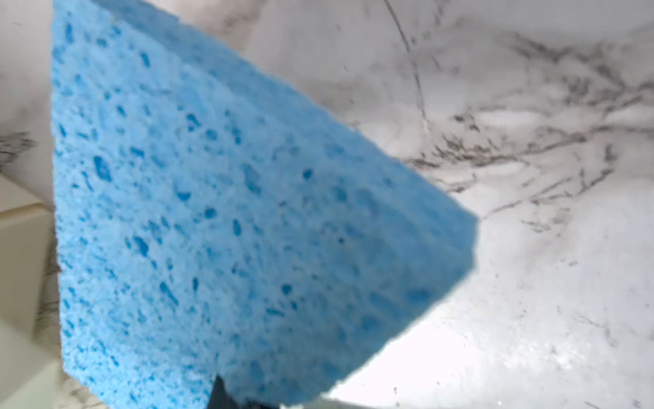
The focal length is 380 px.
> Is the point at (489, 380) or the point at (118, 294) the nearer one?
The point at (118, 294).
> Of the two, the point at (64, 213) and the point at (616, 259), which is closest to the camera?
The point at (64, 213).
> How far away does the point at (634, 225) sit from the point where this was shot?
16.1 centimetres.
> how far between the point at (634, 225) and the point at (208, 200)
15.8 centimetres.
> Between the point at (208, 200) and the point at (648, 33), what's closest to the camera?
The point at (208, 200).
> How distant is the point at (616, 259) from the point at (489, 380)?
6.5 centimetres.
